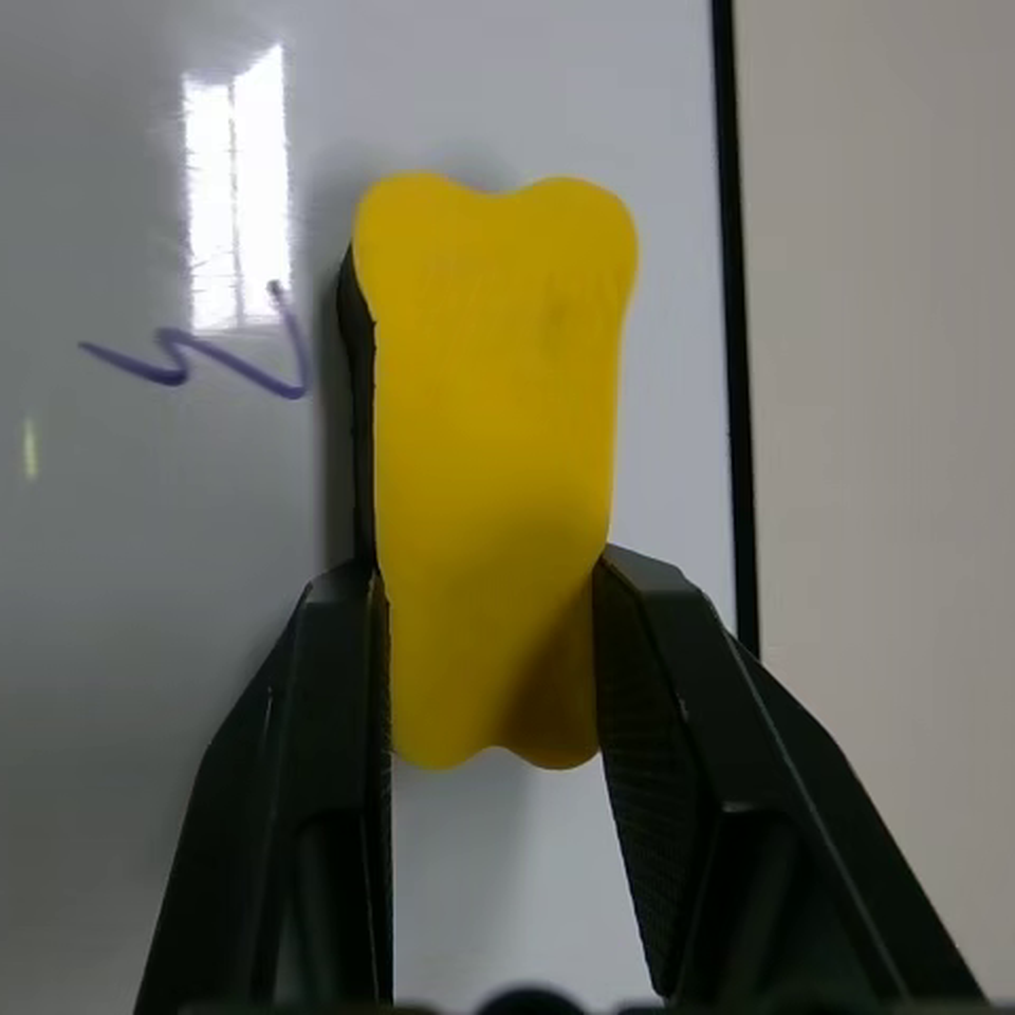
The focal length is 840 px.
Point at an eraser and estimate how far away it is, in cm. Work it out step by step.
Pixel: (489, 421)
Edge pixels: (490, 193), (490, 747)
Apparent size = 747 - 193 = 554 px
Physical size ≈ 6.1 cm
Distance = focal length × physical size / apparent size = 840 × 6.1 / 554 = 9.2 cm
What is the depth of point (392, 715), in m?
0.092
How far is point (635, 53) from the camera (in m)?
0.119
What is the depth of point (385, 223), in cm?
8.9
